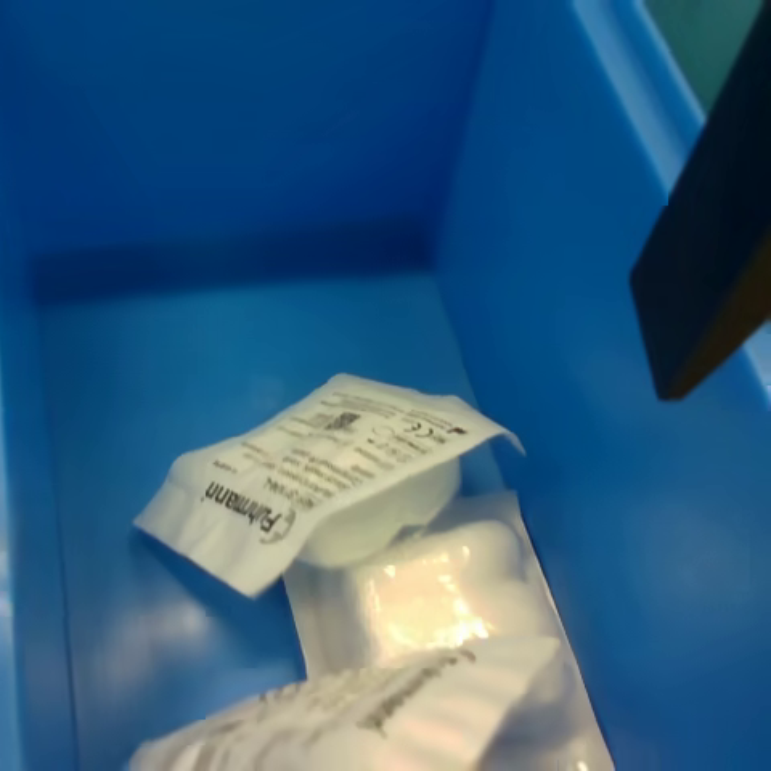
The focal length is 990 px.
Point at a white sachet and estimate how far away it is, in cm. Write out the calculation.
Location: (358, 448)
Endpoints: (180, 554), (467, 406)
Span in the image = sqrt((467 - 180)**2 + (554 - 406)**2) = 323 px
Physical span ~ 8.4 cm
Depth = focal length * physical span / span in the image = 990 * 8.4 / 323 = 25.7 cm
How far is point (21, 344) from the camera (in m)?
0.225
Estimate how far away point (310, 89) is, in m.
0.273
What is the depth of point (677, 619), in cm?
21.1
